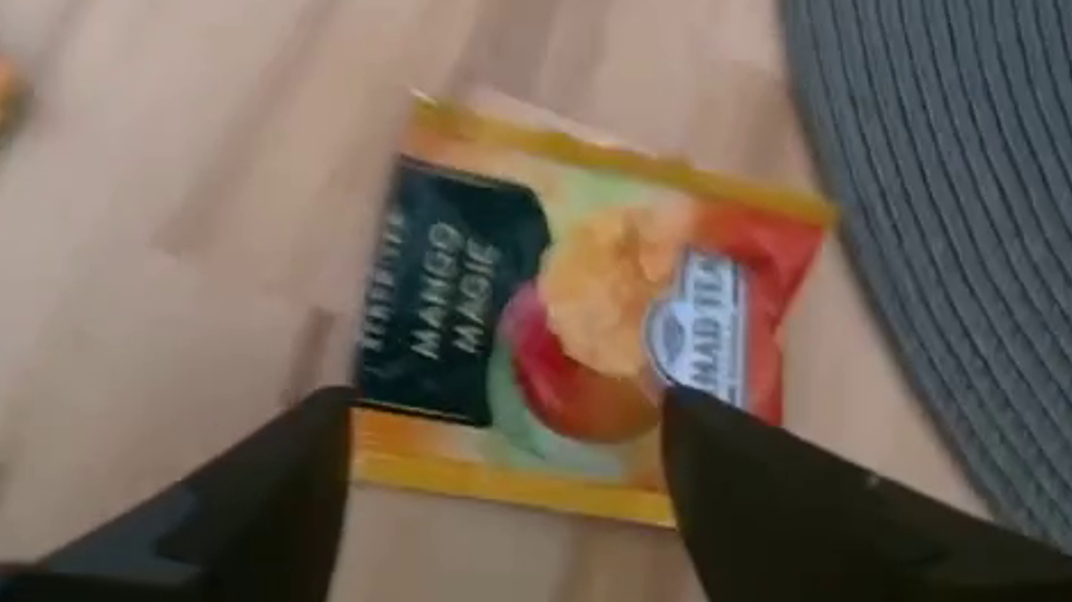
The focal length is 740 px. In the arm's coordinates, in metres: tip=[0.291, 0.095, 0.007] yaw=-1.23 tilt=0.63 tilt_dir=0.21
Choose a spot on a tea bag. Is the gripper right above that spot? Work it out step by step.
Tea bag: at (587, 312)
Where the gripper would land: (495, 434)
Error right in the picture ≈ 0.017 m
Error up in the picture ≈ 0.021 m
Picture right, in the arm's axes = (cos(yaw), sin(yaw)) = (cos(-1.23), sin(-1.23)) = (0.334, -0.942)
Picture up, in the arm's axes = (-sin(yaw), cos(yaw)) = (0.942, 0.334)
Move = error right * picture right + error up * picture up = 0.017 * (0.334, -0.942) + 0.021 * (0.942, 0.334) = (0.025, -0.009) m
Goal = tip + move = (0.291, 0.095) + (0.025, -0.009) = (0.316, 0.086) m
Distance to move = sqrt(0.025^2 + (-0.009)^2) = 0.027 m
Lined up (within 0.02 m)? 0.027 >= 0.02, so no
